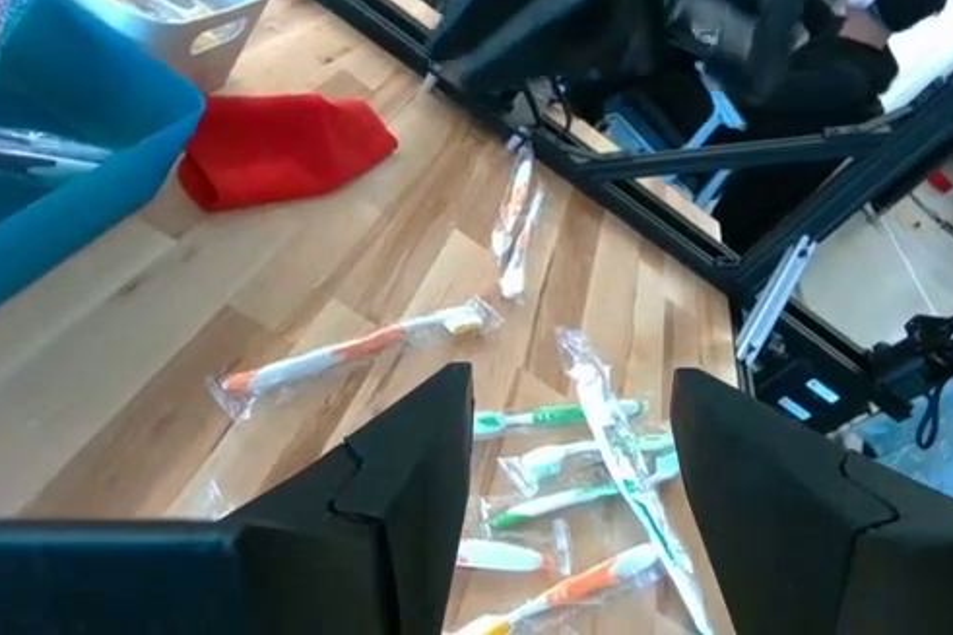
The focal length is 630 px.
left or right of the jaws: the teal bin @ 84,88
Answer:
left
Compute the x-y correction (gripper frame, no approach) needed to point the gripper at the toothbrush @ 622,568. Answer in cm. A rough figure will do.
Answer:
6 to the right and 23 down
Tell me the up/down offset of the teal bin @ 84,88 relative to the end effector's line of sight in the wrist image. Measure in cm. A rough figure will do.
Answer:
4 up
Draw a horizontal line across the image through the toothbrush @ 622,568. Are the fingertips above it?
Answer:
yes
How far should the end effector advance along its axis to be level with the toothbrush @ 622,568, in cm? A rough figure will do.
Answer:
21
